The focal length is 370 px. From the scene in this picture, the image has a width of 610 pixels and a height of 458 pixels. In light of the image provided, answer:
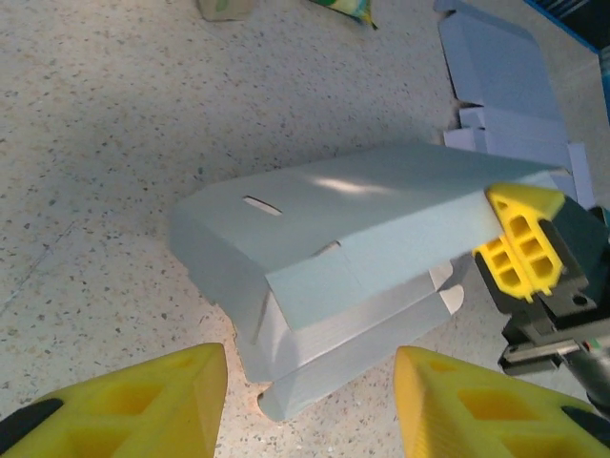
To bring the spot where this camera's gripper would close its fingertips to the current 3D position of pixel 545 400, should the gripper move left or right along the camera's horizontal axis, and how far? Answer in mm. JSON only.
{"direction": "right", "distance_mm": 41}

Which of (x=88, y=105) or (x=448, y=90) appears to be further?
(x=448, y=90)

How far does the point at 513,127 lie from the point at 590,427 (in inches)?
19.11

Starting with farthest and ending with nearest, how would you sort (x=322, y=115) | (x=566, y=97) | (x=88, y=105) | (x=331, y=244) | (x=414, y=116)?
1. (x=566, y=97)
2. (x=414, y=116)
3. (x=322, y=115)
4. (x=88, y=105)
5. (x=331, y=244)

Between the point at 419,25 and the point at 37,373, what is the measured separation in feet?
1.613

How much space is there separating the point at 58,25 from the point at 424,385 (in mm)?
302

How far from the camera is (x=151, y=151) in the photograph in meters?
0.258

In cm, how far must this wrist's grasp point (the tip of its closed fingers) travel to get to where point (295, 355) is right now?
19.9

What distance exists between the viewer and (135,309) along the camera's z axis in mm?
235

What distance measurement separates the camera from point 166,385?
0.227 feet

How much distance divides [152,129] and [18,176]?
3.38 inches

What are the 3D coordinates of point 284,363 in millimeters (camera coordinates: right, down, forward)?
(-15, 100, 277)

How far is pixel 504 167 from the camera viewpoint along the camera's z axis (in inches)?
10.34

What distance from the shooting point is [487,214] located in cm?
20.5

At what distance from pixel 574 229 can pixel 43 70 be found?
0.326 meters

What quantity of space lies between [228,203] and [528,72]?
53.2cm

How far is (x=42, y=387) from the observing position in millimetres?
204

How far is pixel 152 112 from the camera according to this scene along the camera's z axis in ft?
0.865

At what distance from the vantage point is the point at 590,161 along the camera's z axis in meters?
0.600

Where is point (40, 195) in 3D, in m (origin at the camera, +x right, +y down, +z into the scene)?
(-0.159, -0.020, 0.221)

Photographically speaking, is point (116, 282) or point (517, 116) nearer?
point (116, 282)

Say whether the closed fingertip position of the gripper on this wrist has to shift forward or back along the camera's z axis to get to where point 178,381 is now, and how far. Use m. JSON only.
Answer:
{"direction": "back", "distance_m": 0.023}

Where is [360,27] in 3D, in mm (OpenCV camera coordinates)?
(59, -211, 387)

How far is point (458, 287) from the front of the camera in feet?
1.264

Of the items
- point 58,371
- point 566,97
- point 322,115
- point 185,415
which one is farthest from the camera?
point 566,97

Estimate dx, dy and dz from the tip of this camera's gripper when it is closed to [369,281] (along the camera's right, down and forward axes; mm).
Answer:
(26, -12, 62)
